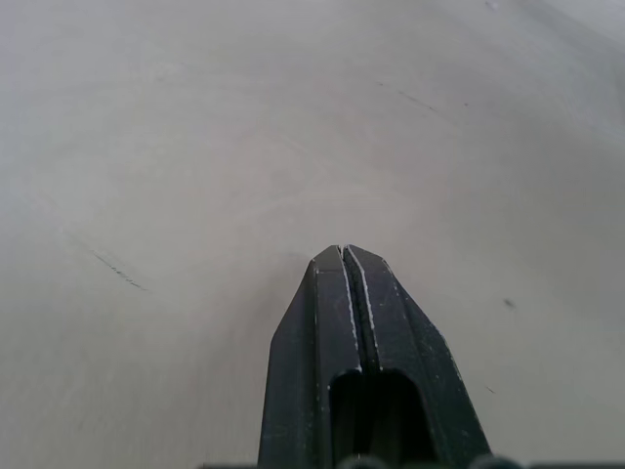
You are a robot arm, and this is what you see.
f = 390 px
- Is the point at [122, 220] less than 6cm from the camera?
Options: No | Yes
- No
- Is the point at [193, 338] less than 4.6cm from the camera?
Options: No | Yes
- No
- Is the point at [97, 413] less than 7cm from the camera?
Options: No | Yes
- No
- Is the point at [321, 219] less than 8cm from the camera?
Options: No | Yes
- No
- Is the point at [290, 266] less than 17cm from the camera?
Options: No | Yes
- Yes
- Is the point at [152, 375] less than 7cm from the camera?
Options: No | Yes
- No
